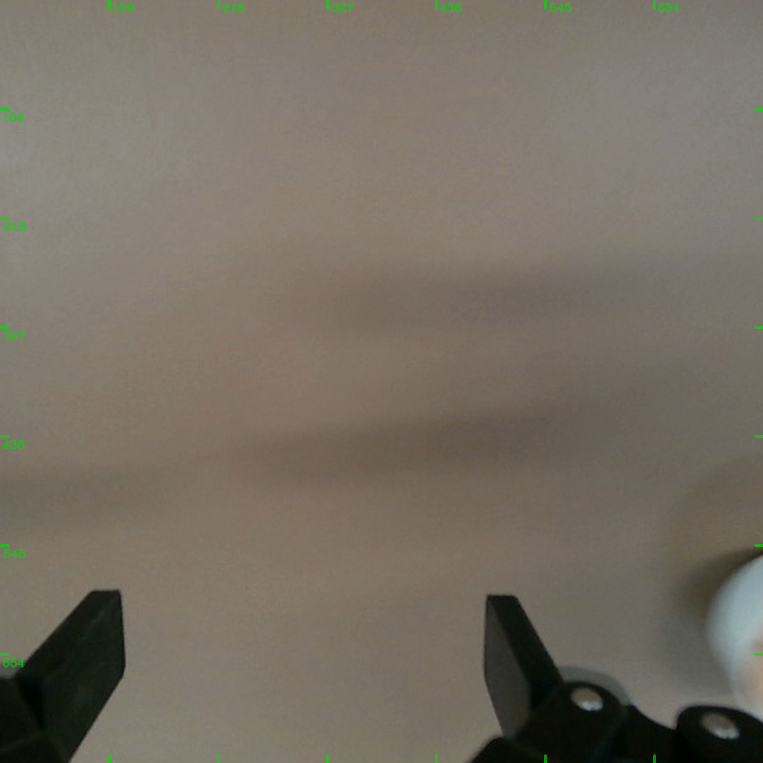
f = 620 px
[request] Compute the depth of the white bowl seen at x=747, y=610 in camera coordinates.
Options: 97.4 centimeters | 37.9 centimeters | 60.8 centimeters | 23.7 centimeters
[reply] 37.9 centimeters
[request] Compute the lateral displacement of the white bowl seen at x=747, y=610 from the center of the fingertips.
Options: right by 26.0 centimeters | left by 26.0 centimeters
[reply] right by 26.0 centimeters
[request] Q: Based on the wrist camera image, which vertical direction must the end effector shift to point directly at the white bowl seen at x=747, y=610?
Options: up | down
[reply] down
